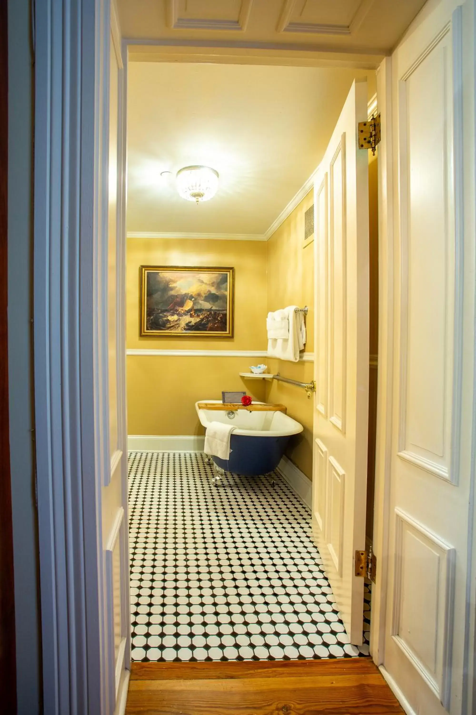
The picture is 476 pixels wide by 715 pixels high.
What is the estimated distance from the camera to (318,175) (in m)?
2.02

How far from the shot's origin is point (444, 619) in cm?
101

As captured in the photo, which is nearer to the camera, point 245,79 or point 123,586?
point 123,586

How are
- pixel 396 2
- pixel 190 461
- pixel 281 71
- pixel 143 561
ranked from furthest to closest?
pixel 190 461 → pixel 143 561 → pixel 281 71 → pixel 396 2

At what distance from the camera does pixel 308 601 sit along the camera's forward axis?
69.0 inches

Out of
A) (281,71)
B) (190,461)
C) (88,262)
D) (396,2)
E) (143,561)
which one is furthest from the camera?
(190,461)

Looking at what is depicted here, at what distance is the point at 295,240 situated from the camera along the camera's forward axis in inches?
130

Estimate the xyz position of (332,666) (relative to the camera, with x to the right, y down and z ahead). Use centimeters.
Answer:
(35, 114, 137)

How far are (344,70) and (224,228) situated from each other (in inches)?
96.4

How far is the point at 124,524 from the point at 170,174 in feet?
8.20

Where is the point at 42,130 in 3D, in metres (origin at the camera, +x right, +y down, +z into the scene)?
(-0.42, -0.48, 0.79)

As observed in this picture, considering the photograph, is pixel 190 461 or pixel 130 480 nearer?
pixel 130 480

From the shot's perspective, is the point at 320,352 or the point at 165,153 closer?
the point at 320,352

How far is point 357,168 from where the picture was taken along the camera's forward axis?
55.7 inches

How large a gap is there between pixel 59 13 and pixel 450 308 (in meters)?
1.16

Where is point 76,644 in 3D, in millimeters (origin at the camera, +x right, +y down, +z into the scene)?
(-365, 648, 837)

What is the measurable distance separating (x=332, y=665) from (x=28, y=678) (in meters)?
1.08

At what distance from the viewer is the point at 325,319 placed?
191cm

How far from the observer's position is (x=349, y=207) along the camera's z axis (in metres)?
1.49

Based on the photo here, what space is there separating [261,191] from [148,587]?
9.55ft

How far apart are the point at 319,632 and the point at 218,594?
50 cm

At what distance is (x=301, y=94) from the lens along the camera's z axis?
188cm

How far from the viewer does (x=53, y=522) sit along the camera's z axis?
0.81 meters
